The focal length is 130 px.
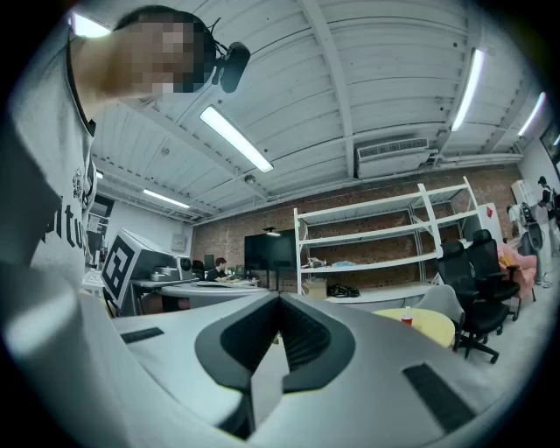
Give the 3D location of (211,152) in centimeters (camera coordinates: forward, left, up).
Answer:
(188.5, 114.2, 115.3)

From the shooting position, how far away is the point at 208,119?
107.6 cm

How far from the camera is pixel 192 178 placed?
2571 millimetres

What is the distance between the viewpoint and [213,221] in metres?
4.250

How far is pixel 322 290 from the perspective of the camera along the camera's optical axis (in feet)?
5.416

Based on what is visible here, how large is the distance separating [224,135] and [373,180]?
2594mm

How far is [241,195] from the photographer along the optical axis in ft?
11.262

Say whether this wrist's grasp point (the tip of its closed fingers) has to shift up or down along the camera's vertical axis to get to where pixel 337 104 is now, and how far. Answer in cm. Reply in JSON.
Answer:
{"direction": "up", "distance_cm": 155.0}

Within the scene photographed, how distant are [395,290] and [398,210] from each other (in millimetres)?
1391

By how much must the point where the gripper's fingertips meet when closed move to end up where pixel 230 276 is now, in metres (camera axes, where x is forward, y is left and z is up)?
(2.718, 1.150, -1.174)

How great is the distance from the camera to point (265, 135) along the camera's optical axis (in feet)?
5.739

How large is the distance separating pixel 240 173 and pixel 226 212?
6.232 feet

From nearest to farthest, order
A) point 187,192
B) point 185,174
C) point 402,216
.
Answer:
point 402,216 → point 185,174 → point 187,192

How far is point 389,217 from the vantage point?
79.94 inches

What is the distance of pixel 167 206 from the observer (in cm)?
344.4

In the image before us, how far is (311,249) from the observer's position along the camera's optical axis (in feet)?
8.394

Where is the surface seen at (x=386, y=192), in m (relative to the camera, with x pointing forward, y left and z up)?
(2.143, -2.044, 0.580)

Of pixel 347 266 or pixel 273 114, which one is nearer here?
pixel 273 114

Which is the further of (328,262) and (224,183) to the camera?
(224,183)

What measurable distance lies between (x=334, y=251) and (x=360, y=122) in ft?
7.160

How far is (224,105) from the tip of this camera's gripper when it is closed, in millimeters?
2001

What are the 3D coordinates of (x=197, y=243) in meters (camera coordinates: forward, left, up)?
(4.421, 3.101, -0.776)

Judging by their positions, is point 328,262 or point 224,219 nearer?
point 328,262

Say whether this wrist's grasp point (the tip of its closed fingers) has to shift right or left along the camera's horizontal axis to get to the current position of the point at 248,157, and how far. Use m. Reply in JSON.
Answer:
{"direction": "left", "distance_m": 0.431}

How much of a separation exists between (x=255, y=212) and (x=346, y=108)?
2.912 meters

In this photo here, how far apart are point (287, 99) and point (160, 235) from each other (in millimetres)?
5317

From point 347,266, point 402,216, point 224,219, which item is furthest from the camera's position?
point 224,219
